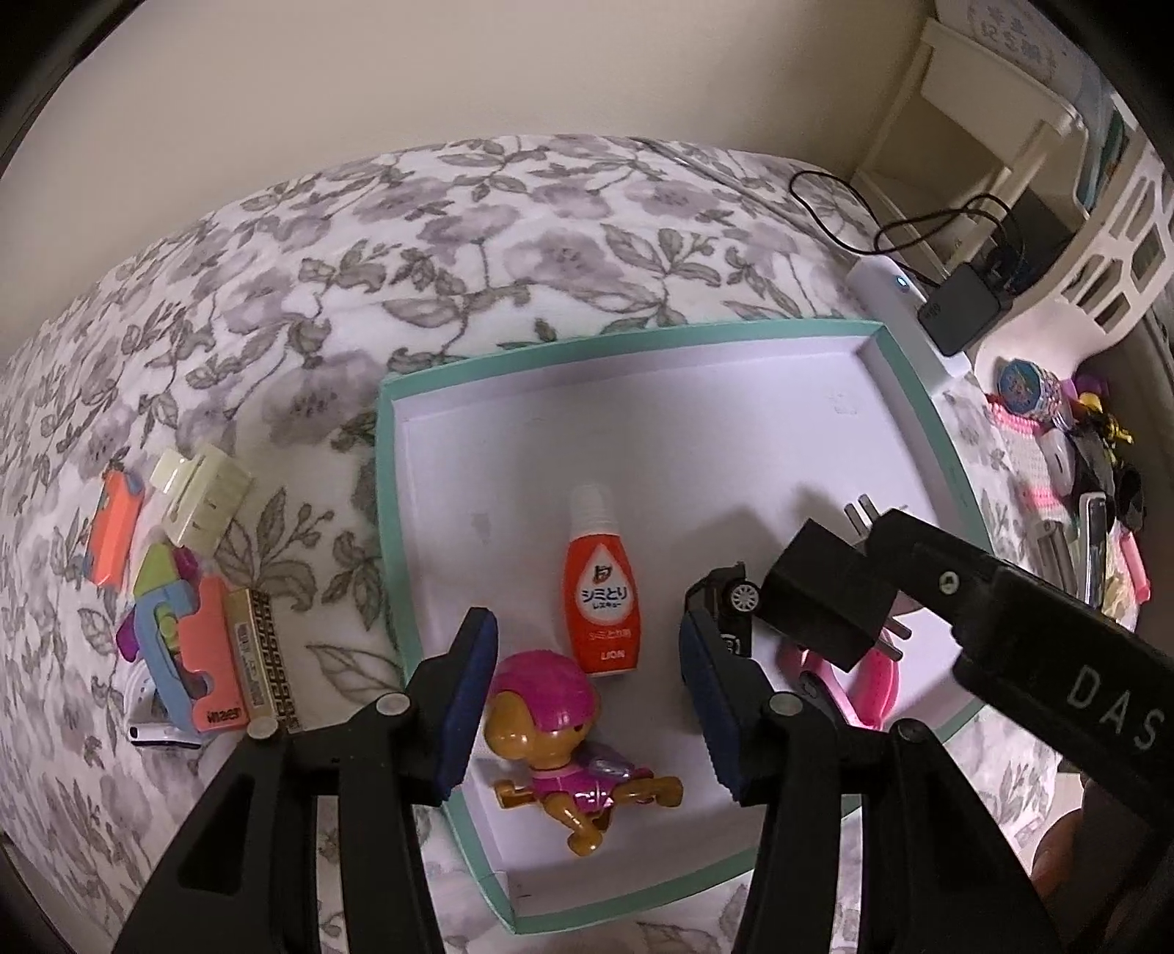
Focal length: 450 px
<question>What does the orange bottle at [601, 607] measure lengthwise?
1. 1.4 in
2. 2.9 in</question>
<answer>2.</answer>
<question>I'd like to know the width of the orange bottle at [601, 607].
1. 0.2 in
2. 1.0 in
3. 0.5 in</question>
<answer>2.</answer>
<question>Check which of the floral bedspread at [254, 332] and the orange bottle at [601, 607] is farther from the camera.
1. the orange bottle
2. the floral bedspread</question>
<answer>2.</answer>
